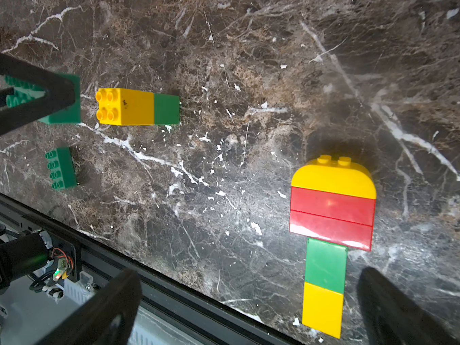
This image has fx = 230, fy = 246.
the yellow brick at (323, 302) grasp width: 3.2 centimetres
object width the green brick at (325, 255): 3.1 centimetres
